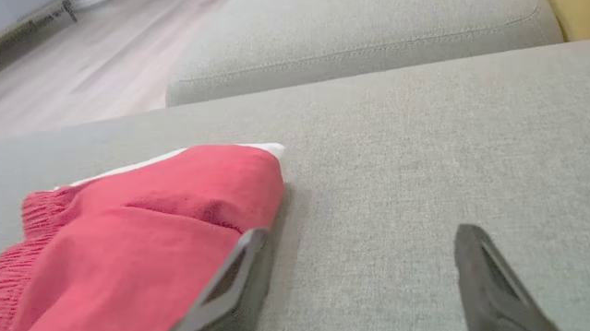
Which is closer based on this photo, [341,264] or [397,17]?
[341,264]

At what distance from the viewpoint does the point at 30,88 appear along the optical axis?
2169 millimetres

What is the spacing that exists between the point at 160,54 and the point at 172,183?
1.945 m

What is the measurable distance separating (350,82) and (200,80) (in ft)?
1.003

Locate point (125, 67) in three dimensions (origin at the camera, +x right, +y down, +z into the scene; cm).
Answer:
(-69.1, -39.8, 201.8)

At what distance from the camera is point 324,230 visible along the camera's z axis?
0.797ft

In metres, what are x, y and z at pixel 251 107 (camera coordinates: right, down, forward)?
(-0.038, -0.051, 0.423)

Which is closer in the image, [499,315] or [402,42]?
[499,315]

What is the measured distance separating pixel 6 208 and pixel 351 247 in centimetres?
30.1

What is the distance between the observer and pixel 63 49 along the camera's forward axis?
2.602 metres

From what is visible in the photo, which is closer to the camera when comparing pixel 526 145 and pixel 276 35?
pixel 526 145

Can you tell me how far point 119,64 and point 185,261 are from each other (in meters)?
2.068

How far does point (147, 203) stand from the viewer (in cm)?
21.9

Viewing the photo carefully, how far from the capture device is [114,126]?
0.483 meters

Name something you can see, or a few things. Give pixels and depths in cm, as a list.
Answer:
- garment [116, 270]: 18.4 cm

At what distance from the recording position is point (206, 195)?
8.57 inches

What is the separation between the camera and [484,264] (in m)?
0.085

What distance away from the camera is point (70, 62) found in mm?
2331
